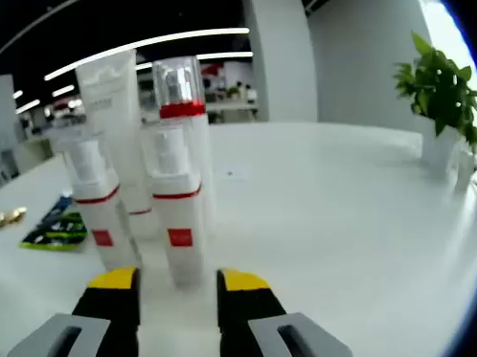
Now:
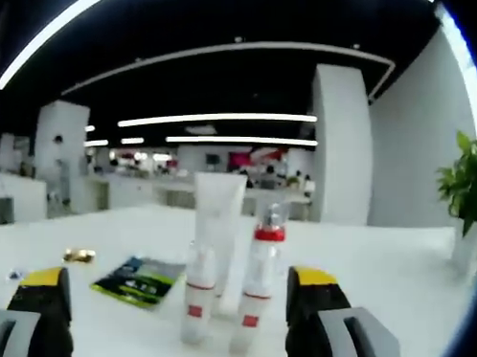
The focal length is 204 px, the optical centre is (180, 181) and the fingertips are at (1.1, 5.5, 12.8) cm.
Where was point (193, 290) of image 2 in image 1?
[88, 208]
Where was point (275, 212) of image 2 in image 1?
[182, 79]
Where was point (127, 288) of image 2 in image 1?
[53, 233]
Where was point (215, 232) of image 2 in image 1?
[109, 126]
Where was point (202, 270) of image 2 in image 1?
[89, 174]
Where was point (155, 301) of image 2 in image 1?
[81, 238]
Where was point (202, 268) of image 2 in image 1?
[88, 171]
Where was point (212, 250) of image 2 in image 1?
[93, 140]
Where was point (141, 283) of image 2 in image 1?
[67, 223]
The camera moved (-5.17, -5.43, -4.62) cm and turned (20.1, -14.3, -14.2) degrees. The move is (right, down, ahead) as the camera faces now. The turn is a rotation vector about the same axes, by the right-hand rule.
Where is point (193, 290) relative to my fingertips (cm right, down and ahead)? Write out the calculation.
Same point in image 1: (88, 208)
Lens distortion: too large to triangulate
Depth: about 17.1 cm
Right of the camera: about 1.2 cm
Down from the camera: about 10.3 cm
From the fingertips = (right, down, depth) - fingertips = (1.2, 10.3, 17.1) - (1.1, 5.5, 12.8) = (0.1, 4.8, 4.3) cm
Would closing now pinch that exact spot? no
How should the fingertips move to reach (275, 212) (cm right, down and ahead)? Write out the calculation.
Same point in image 1: (182, 79)
Lens distortion: too large to triangulate
Depth: about 20.6 cm
Right of the camera: about 10.5 cm
Down from the camera: about 3.5 cm
From the fingertips = (right, down, depth) - fingertips = (10.5, 3.5, 20.6) - (1.1, 5.5, 12.8) = (9.4, -2.0, 7.8) cm
Would closing now pinch that exact spot? no
